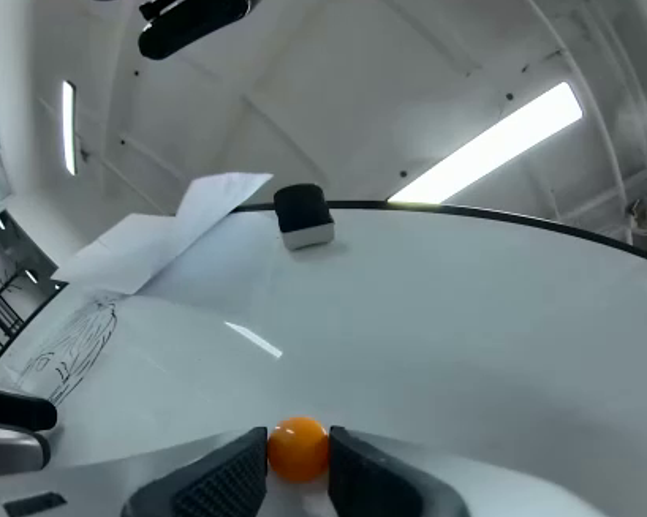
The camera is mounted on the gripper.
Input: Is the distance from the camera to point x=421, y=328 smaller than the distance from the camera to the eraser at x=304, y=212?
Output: Yes
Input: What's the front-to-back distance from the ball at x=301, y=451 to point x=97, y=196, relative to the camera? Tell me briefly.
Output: Approximately 257.8 centimetres.
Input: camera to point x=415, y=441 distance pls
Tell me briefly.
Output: 8.8 centimetres.
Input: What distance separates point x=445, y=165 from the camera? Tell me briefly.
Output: Close to 124.8 centimetres.
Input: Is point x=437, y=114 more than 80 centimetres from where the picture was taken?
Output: Yes
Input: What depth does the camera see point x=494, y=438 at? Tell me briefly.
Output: About 8.2 centimetres from the camera.
